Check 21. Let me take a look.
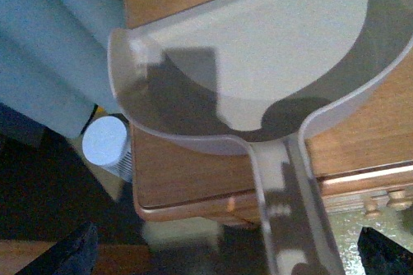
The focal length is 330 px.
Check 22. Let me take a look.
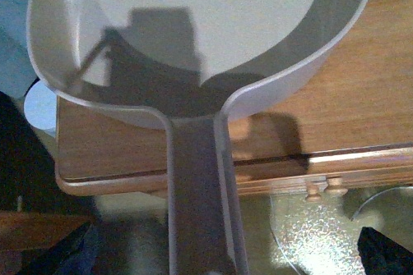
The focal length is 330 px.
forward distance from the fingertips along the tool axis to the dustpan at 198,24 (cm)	18.9
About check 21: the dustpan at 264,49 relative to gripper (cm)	right 4.8 / up 1.8 / forward 21.2
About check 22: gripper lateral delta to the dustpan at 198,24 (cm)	left 0.8
